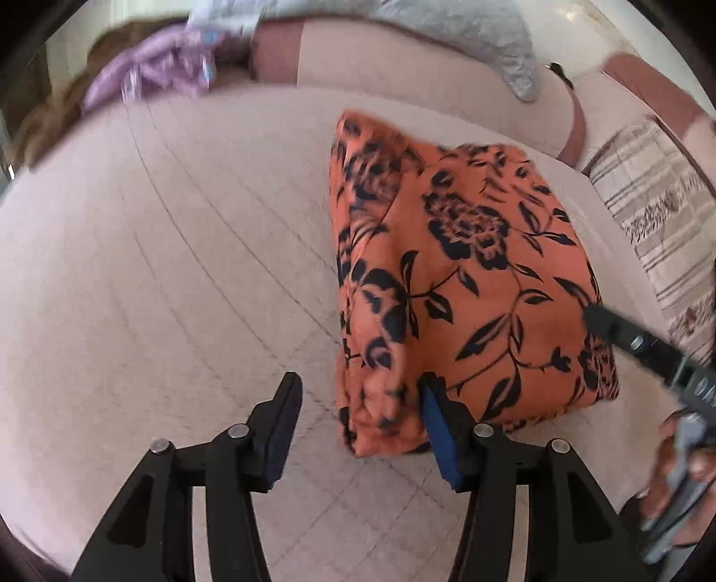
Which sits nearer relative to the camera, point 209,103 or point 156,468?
point 156,468

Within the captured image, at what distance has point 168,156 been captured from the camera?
0.251m

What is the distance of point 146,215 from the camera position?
208mm

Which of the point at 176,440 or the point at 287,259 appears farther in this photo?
the point at 287,259

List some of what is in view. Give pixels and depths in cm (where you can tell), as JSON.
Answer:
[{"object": "pale quilted cushion", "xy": [178, 268], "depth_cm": 18.5}, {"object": "striped cushion", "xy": [662, 215]}, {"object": "crumpled lilac garment", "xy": [151, 72]}]

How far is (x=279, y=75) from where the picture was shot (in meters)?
0.340

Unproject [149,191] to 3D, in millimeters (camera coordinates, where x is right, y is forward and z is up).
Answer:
(-230, 222, 127)

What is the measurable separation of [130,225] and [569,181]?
79.5 cm

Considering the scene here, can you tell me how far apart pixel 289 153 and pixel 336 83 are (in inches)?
8.67

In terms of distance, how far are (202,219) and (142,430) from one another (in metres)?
0.185

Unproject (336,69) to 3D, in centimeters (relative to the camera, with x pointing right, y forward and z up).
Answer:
(-3.6, 33.8, 39.8)

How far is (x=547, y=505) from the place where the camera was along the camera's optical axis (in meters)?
0.045

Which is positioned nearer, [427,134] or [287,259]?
[287,259]

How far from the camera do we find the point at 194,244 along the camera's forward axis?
0.201 meters

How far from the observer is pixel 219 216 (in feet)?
0.731

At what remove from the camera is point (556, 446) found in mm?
60

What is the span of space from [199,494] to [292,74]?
55.4 cm

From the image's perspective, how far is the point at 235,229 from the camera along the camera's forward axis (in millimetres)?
217
